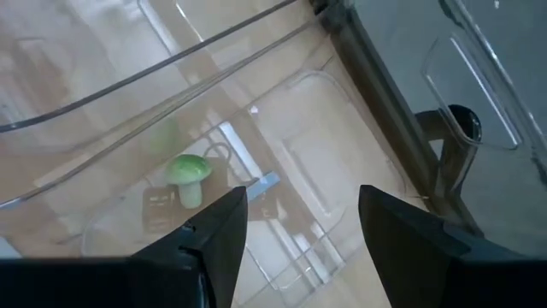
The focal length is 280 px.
(1) Find the distance between the point at [138, 209] and the camera. Use m.
Solution: 0.190 m
(2) whats closer to the camera the point at [388, 48] or the point at [33, 130]
Solution: the point at [33, 130]
(3) What's the depth to the point at [37, 85] (m)?
Solution: 0.180 m
(4) Estimate how far from the lens the point at [220, 118] is. Use m.
Solution: 0.209 m
(5) Distance of the point at [150, 91] from the lens (m)?
Solution: 0.198 m
(6) How far from the point at [33, 130] is the point at [336, 210] (m)?
Solution: 0.221 m
